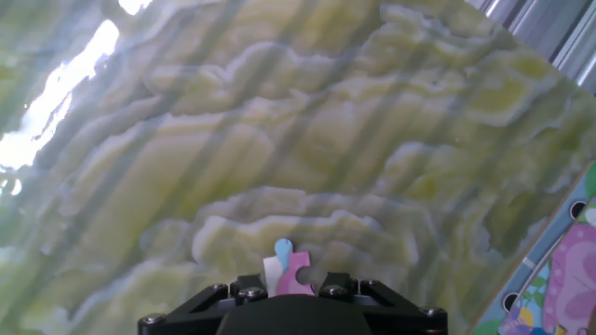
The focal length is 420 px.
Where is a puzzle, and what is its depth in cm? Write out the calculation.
Position in the image: (282, 264)
Edges: (264, 271), (309, 265)
Apparent size = sqrt((309 - 264)**2 + (271 - 265)**2) = 45 px
Physical size ~ 3.0 cm
Depth = focal length * physical size / apparent size = 420 * 3.0 / 45 = 28.0 cm
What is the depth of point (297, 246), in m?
0.28
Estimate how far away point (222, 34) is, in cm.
27.7
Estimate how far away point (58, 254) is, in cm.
26.9
